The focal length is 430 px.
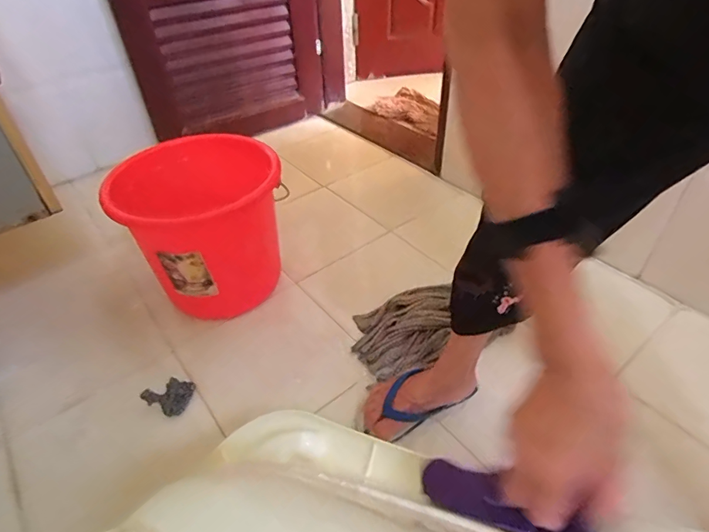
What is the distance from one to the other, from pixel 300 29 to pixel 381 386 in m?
1.270

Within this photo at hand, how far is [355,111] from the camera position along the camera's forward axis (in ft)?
5.709

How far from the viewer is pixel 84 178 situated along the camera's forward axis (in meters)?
1.371

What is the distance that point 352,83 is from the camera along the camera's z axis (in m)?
1.951

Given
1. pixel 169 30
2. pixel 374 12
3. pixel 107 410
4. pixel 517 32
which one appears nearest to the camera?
pixel 517 32

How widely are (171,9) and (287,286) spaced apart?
843mm

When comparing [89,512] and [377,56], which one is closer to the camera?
[89,512]

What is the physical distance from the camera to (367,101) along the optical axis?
1.999 metres

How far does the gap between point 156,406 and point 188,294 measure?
210 mm

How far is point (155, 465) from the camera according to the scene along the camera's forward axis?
72.4 centimetres

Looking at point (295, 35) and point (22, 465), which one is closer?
point (22, 465)

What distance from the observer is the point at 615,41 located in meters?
0.364

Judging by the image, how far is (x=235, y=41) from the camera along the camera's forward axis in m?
1.354

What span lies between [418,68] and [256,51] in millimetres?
754

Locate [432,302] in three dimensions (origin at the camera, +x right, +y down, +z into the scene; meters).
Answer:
(0.159, 0.074, 0.881)

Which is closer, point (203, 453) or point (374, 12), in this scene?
point (203, 453)

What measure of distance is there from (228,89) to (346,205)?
550 millimetres

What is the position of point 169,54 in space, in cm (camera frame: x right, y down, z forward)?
(-53.3, -60.9, 125.3)

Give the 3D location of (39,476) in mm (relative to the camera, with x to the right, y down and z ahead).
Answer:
(-529, 353, 729)

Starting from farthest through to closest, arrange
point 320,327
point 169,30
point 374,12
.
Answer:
point 374,12 > point 169,30 > point 320,327

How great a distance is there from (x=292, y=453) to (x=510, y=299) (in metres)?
0.340

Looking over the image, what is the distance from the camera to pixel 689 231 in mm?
854

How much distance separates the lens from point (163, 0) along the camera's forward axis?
117.5 cm
